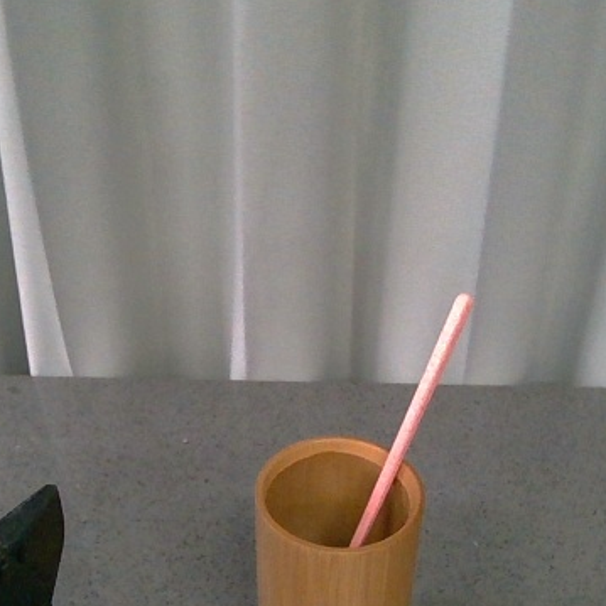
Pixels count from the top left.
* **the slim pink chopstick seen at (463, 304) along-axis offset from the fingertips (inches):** 8.0
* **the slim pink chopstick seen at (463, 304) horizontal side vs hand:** right
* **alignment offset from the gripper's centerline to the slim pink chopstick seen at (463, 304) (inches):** 3.2 to the right, 2.6 down
